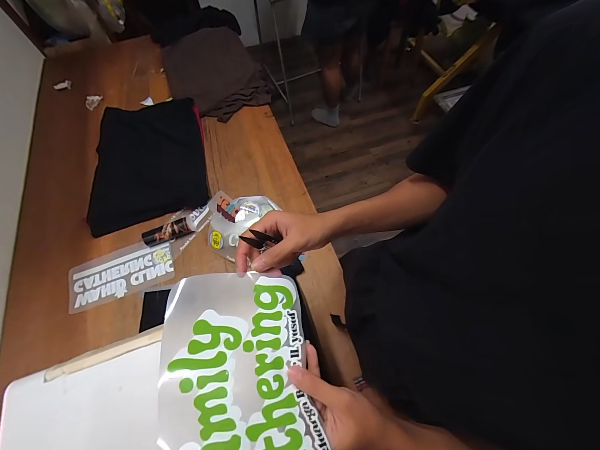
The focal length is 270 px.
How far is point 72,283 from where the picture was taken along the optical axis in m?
0.754

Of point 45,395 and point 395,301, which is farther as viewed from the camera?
point 45,395

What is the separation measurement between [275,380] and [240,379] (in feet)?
0.124

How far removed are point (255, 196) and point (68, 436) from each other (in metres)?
0.622

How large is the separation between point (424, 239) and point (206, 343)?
0.286 m

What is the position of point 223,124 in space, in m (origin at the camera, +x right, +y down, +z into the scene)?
(-0.288, -0.380, 1.018)

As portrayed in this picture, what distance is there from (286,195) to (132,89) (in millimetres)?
877

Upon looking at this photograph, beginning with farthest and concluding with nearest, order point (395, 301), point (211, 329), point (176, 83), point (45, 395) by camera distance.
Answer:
point (176, 83), point (45, 395), point (395, 301), point (211, 329)

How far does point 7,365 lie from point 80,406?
1.492 feet

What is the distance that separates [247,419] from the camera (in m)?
0.248

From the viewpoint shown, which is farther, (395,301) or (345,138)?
(345,138)

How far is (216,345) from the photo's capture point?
0.273 m

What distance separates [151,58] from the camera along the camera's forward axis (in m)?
1.227

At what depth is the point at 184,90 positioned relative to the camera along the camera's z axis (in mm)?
1115

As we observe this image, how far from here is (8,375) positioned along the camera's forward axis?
0.688 m

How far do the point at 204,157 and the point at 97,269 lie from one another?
0.471m

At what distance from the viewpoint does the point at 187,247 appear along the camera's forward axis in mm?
790

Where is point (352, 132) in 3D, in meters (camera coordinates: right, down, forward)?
(0.395, -0.705, 2.048)

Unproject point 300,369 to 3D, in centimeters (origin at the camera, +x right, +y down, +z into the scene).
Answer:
(0.1, 16.0, 29.9)

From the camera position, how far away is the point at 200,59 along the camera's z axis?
1.118 meters

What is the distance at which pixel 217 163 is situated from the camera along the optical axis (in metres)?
0.940

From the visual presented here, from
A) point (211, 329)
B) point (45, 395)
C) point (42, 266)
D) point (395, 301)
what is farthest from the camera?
point (42, 266)

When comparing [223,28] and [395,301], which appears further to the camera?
[223,28]
